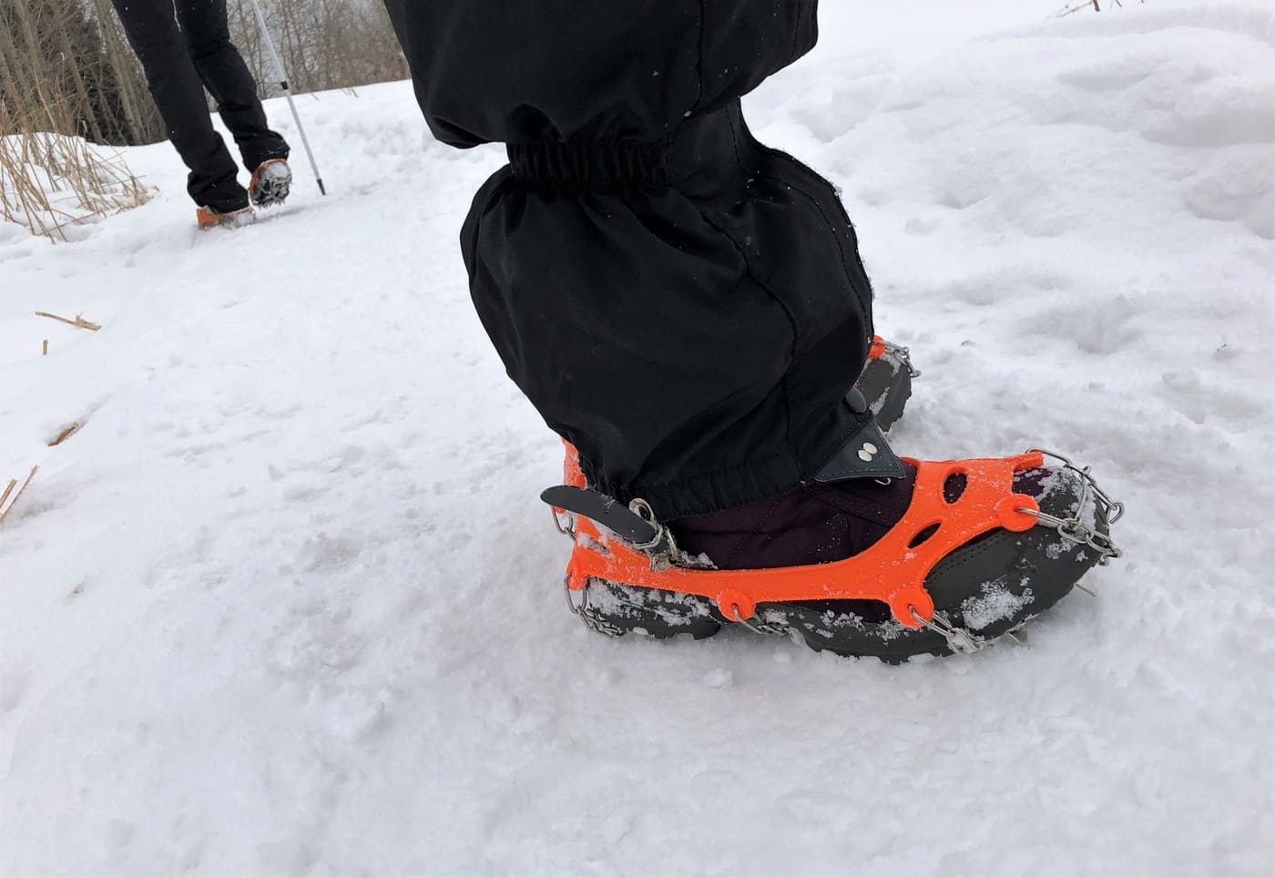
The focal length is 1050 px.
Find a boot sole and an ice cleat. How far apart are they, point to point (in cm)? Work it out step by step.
Boot sole: at (956, 587), depth ~ 52.3 cm
Ice cleat: at (873, 590), depth ~ 53.5 cm
Difference across the image ~ 3.9 cm
Depth difference = 53.5 - 52.3 = 1.2 cm
Total distance = sqrt(difference across the image**2 + depth difference**2) = sqrt(3.9**2 + 1.2**2) = 4.1 cm
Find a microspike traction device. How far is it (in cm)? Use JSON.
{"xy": [831, 578], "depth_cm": 54.1}
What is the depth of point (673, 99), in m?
0.470
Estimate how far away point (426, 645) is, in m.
0.609
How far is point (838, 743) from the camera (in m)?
0.509
